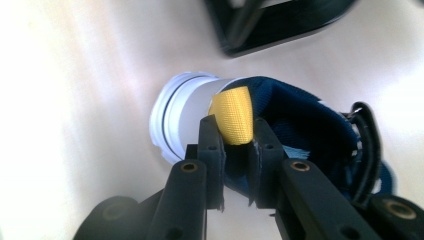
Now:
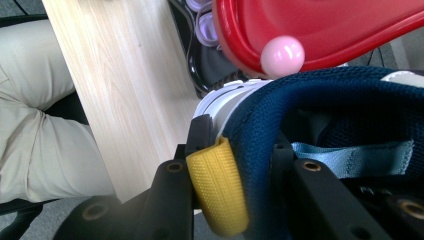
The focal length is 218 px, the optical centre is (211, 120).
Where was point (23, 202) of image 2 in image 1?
out of view
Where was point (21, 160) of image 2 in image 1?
out of view
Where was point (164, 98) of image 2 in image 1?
[148, 55]
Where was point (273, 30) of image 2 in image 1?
out of view
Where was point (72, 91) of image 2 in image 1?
out of view
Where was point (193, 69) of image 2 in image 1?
out of view
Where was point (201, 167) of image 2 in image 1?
moved
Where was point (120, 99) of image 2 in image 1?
[46, 57]
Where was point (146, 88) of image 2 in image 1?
[107, 33]
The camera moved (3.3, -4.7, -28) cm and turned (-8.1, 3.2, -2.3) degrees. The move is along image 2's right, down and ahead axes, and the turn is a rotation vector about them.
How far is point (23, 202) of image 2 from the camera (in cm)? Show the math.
In image 1: out of view, so can't triangulate
Depth ≈ 52.7 cm
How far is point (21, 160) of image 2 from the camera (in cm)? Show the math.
In image 1: out of view, so can't triangulate
Depth ≈ 47.5 cm
